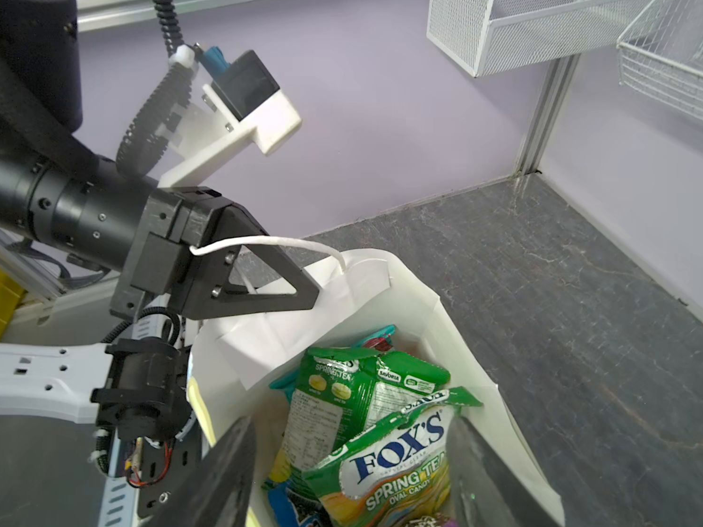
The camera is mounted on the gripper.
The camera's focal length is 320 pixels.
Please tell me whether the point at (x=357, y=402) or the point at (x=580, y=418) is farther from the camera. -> point at (x=580, y=418)
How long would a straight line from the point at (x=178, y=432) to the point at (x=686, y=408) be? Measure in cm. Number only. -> 63.5
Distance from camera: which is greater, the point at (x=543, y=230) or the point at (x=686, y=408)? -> point at (x=543, y=230)
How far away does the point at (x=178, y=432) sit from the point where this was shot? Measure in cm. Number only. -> 40.7
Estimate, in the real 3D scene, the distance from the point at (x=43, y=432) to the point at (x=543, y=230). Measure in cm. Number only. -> 85.3
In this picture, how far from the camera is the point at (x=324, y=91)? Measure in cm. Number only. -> 50.1
